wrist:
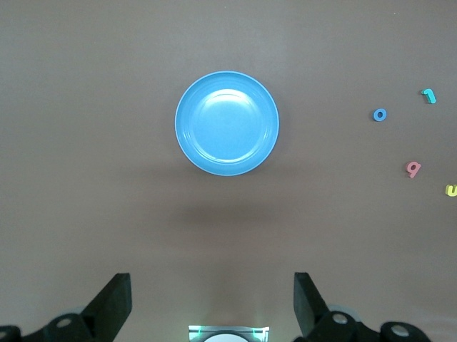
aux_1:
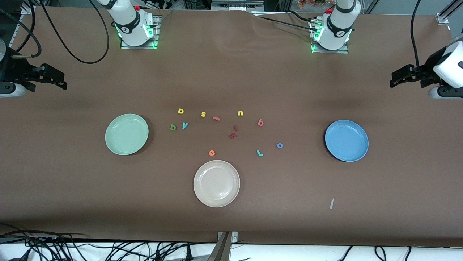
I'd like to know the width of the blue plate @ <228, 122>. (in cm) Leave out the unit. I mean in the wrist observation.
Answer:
19.8
